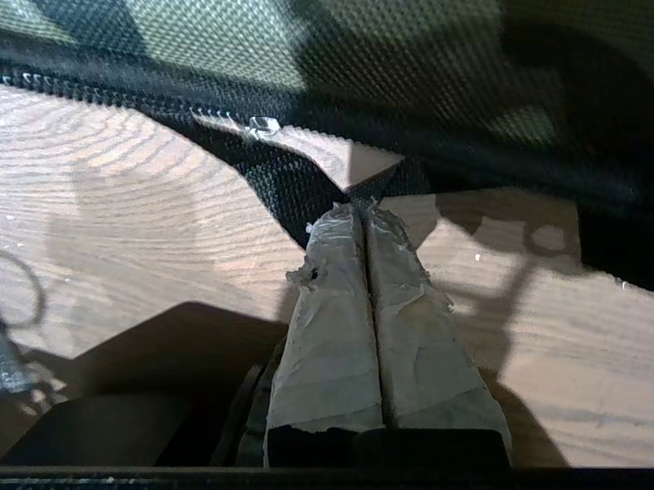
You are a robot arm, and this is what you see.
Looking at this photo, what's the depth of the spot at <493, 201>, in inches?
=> Roughly 10.4 inches.
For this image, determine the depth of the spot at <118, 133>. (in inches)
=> 11.8 inches.
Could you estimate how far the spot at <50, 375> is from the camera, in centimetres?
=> Roughly 47.6 centimetres from the viewpoint.
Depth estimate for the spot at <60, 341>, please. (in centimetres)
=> It's roughly 44.0 centimetres from the lens.
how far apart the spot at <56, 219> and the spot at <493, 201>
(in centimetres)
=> Best guess: 33.1 centimetres.
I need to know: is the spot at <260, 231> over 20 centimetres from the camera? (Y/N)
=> Y
